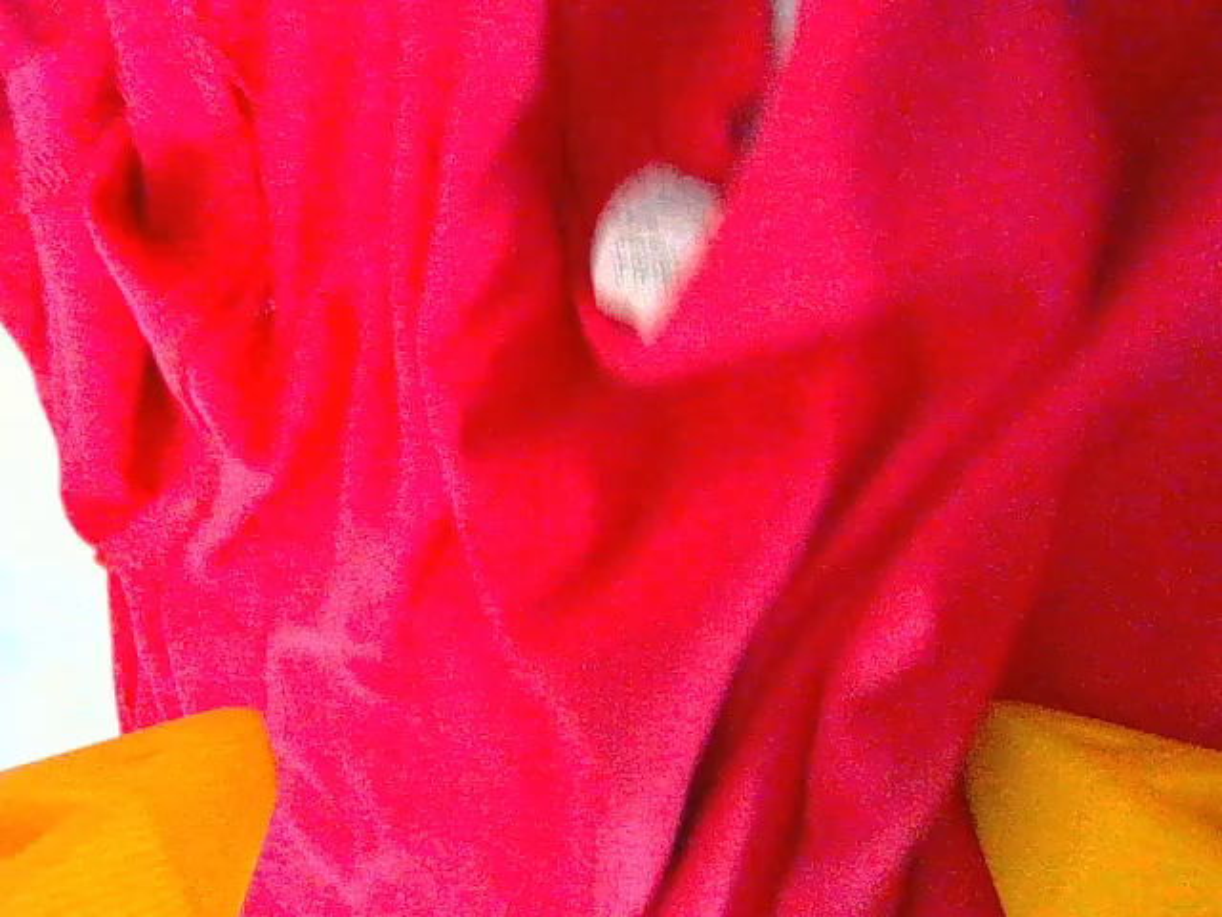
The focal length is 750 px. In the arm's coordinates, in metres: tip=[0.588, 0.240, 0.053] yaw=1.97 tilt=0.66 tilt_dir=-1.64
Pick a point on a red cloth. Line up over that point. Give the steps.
Red cloth: pixel (600, 625)
Going straight down, the gripper lands at: (651, 714)
Gap right in the picture ≈ -0.007 m
Gap up in the picture ≈ 0.011 m
Picture right, in the arm's axes = (cos(yaw), sin(yaw)) = (cos(1.97), sin(1.97)) = (-0.389, 0.921)
Picture up, in the arm's axes = (-sin(yaw), cos(yaw)) = (-0.921, -0.389)
Move = gap right × picture right + gap up × picture up = -0.007 × (-0.389, 0.921) + 0.011 × (-0.921, -0.389) = (-0.007, -0.011) m
New position = tip + move = (0.588, 0.240) + (-0.007, -0.011) = (0.581, 0.229) m
Distance to move = √((-0.007)² + (-0.011)²) = 0.013 m
Lined up to begin with (within 0.02 m)? 0.013 < 0.02, so yes
